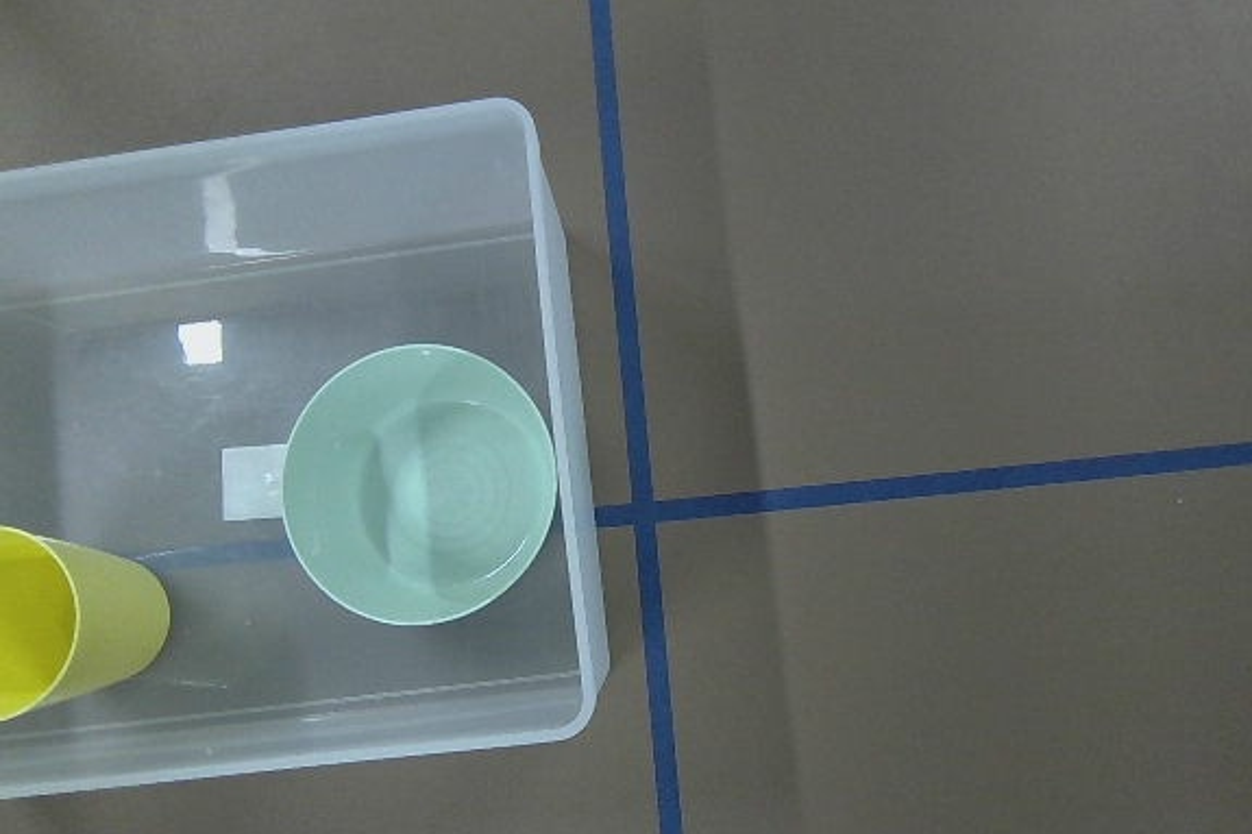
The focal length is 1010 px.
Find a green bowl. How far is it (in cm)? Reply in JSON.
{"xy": [421, 486], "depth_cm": 47.9}
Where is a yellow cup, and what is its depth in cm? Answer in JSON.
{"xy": [59, 615], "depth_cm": 46.7}
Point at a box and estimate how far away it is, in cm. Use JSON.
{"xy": [569, 379], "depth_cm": 42.4}
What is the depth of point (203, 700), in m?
0.474
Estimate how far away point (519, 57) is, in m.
0.496
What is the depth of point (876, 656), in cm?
45.7
